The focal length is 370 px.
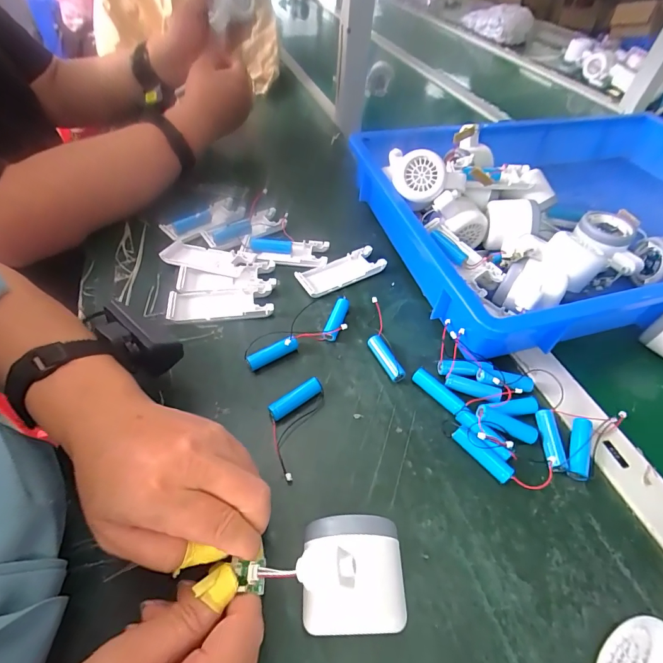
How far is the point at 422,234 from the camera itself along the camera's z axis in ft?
1.251

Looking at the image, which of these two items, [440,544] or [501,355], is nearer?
[440,544]

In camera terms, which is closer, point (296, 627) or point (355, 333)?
point (296, 627)

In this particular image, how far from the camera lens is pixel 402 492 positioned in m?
0.288

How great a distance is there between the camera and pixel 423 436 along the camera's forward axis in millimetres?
316

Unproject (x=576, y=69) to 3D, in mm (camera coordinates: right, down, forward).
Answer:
(678, -727, 995)

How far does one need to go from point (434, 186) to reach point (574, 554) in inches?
13.90

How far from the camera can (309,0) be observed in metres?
1.393

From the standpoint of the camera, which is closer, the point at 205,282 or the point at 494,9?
the point at 205,282

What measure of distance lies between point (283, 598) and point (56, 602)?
12.6cm

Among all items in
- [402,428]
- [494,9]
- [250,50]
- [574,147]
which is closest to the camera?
[402,428]

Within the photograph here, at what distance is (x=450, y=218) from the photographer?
0.417m

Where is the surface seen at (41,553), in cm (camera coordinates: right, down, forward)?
(-16.4, 12.5, 21.3)

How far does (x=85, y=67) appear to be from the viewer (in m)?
0.625

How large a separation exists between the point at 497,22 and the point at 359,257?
4.189 feet

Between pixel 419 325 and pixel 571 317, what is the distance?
0.138 metres

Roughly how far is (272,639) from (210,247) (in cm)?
37.6

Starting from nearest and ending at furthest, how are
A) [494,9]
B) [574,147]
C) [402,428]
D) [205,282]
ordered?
1. [402,428]
2. [205,282]
3. [574,147]
4. [494,9]

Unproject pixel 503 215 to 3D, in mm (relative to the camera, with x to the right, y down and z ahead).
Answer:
(206, -139, 435)

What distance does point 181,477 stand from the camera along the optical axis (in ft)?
0.642

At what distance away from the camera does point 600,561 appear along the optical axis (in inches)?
10.33

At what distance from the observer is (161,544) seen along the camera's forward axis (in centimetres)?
19.8

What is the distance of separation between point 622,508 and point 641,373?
16.1cm
